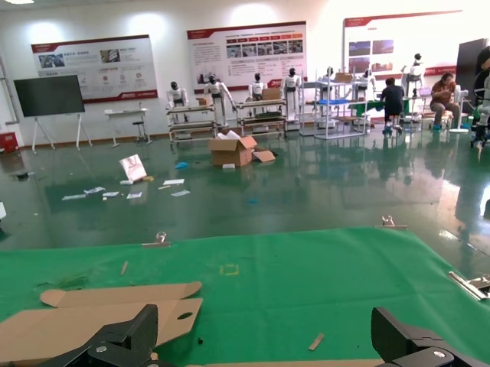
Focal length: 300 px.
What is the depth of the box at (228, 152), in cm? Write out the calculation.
Actual size ≈ 60.0 cm
Endpoints: (211, 154), (251, 150)
Apparent size = √((251 − 211)² + (154 − 150)²) = 40 px
Distance = focal length × actual size / apparent size = 300 × 60.0 / 40 = 450.0 cm
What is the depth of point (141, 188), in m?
4.068
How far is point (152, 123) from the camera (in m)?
6.886
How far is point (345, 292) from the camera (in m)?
0.532
